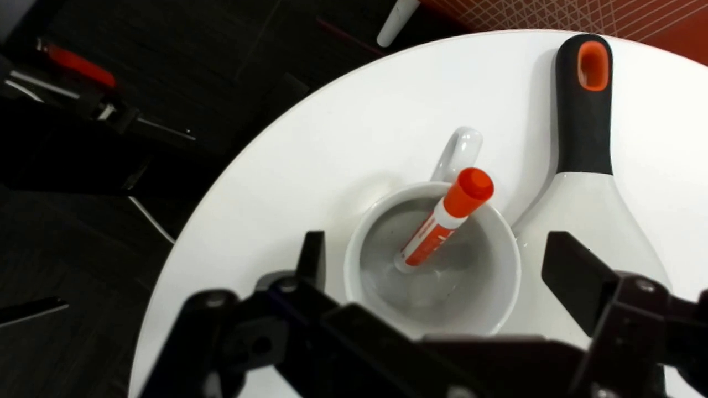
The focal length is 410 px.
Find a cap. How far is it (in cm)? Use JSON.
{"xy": [470, 192], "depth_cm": 16.2}
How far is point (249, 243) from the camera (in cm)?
30.4
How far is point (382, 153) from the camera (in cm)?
30.8
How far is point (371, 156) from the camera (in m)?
0.308
